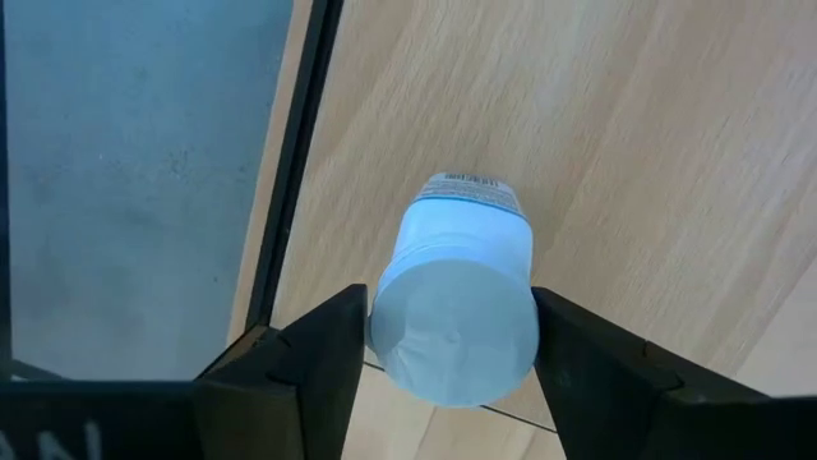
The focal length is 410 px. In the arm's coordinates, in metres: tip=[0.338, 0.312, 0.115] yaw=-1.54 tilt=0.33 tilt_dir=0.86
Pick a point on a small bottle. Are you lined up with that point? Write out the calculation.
Small bottle: pixel (455, 323)
Where the gripper would land: (450, 306)
Gap right in the picture ≈ 0.005 m
Gap up in the picture ≈ 0.004 m
Picture right, in the arm's axes = (cos(yaw), sin(yaw)) = (cos(-1.54), sin(-1.54)) = (0.031, -1.000)
Picture up, in the arm's axes = (-sin(yaw), cos(yaw)) = (1.000, 0.031)
Move = gap right × picture right + gap up × picture up = 0.005 × (0.031, -1.000) + 0.004 × (1.000, 0.031) = (0.004, -0.005) m
New position = tip + move = (0.338, 0.312) + (0.004, -0.005) = (0.342, 0.307) m
Length of the move = √(0.004² + (-0.005)²) = 0.006 m
Lined up (within 0.02 m)? 0.006 < 0.02, so yes
